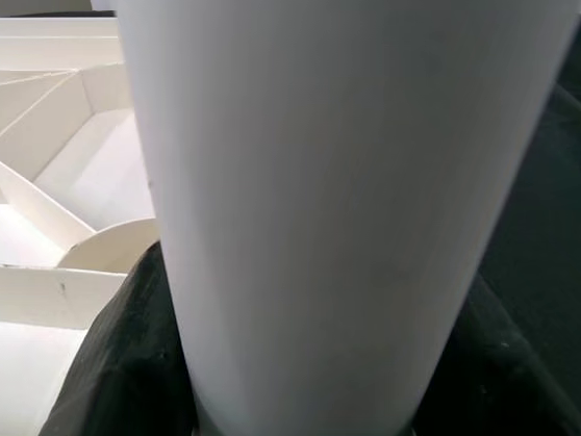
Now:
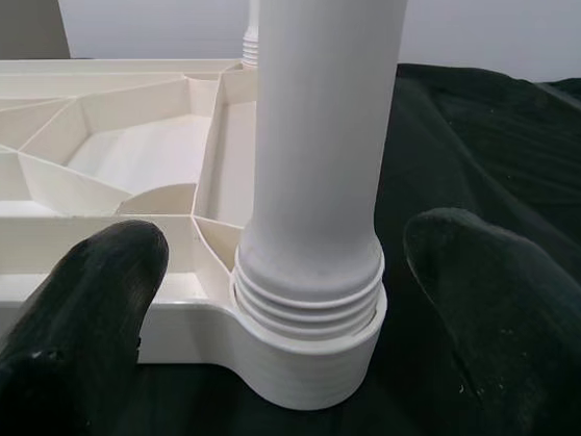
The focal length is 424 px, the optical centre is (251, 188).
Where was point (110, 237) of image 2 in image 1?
on the gripper
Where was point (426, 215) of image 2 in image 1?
on the gripper
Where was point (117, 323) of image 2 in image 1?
on the gripper
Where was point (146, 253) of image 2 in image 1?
on the gripper
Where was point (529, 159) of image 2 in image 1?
out of view
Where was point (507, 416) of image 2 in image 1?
on the gripper
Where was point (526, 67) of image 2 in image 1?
out of view
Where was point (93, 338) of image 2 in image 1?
on the gripper
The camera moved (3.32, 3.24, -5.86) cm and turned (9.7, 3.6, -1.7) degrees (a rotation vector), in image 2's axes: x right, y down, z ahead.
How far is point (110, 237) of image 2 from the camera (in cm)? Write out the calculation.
Match in image 1: it moves with the camera, so can't triangulate
Depth by eye ≈ 8.1 cm
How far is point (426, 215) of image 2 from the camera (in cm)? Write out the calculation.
Match in image 1: it moves with the camera, so can't triangulate
Depth by eye ≈ 9.9 cm
